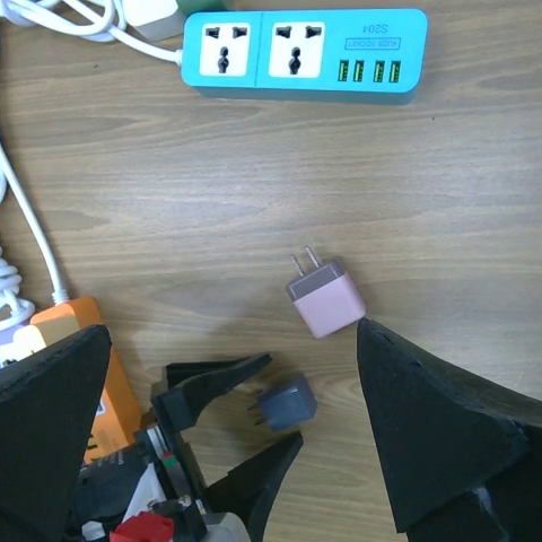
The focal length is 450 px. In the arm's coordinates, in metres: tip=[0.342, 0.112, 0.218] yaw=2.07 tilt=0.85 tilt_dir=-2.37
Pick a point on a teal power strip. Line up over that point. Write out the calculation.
Teal power strip: at (304, 55)
Where the gripper would land: (310, 285)
Offset right in the picture ≈ -0.001 m
Offset up in the picture ≈ 0.150 m
Picture right, in the arm's axes = (cos(yaw), sin(yaw)) = (cos(2.07), sin(2.07)) = (-0.479, 0.878)
Picture up, in the arm's axes = (-sin(yaw), cos(yaw)) = (-0.878, -0.479)
Move = offset right * picture right + offset up * picture up = -0.001 * (-0.479, 0.878) + 0.150 * (-0.878, -0.479) = (-0.131, -0.073) m
Goal = tip + move = (0.342, 0.112) + (-0.131, -0.073) = (0.211, 0.039) m
Length of the move = sqrt((-0.131)^2 + (-0.073)^2) = 0.150 m
Lined up already (within 0.02 m)? 0.150 >= 0.02, so no
